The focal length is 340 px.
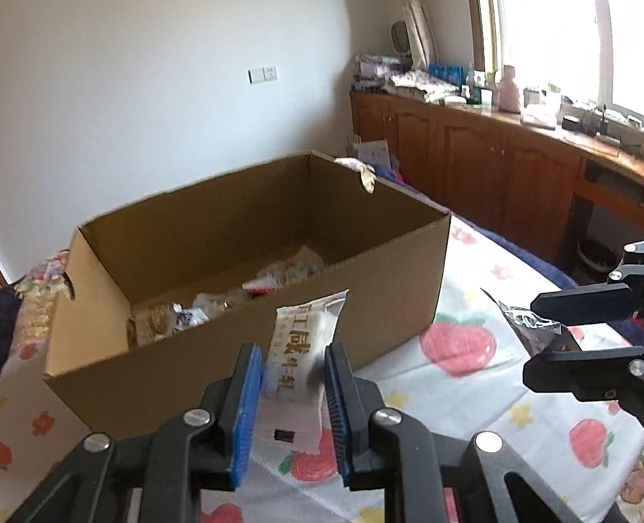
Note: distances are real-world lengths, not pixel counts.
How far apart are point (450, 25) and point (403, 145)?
838 mm

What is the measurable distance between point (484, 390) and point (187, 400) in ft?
0.77

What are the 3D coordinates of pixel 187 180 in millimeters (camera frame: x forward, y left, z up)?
(1811, 781, 479)

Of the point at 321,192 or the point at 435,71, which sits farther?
the point at 435,71

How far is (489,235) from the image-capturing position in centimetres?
91.1

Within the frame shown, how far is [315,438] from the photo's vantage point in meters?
0.12

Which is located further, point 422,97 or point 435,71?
point 435,71

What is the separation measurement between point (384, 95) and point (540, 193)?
1063 millimetres

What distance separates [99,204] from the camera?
62.60 inches

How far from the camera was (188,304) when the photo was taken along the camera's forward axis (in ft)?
1.20

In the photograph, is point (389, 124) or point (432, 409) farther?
point (389, 124)

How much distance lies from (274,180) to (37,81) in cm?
175.3

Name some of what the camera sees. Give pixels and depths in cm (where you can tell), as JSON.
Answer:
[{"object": "flowered bedspread", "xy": [460, 396], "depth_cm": 24.4}, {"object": "cardboard box", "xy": [243, 342]}, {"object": "wooden cabinet", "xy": [488, 162], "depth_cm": 134.0}, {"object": "white snack packet", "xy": [303, 358], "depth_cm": 12.2}]

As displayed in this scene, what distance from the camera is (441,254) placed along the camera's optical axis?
0.850ft

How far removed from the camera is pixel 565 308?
0.408 feet

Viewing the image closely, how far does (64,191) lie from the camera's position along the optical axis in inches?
56.54

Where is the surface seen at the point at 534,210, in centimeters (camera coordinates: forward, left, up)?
(120.5, -90.9, 21.9)

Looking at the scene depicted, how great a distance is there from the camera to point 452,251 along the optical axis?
0.42 meters
